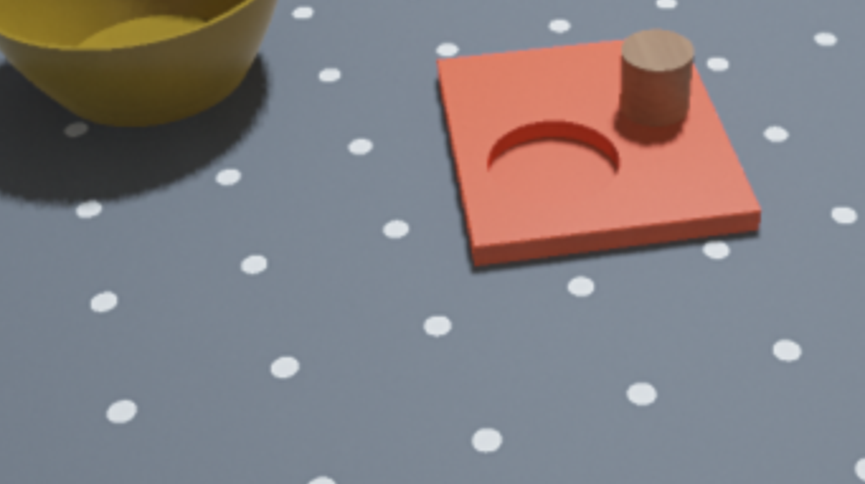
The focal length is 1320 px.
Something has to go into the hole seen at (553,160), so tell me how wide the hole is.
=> 52 millimeters
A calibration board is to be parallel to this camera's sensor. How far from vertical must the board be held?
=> 42 deg
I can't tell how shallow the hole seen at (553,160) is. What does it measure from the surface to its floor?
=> 8 millimeters
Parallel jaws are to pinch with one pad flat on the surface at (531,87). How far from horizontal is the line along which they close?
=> 90 deg
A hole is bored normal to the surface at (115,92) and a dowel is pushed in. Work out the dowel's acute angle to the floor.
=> 24 deg
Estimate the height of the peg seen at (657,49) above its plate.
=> 28 millimeters
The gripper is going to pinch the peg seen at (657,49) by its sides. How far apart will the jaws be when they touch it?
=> 29 millimeters
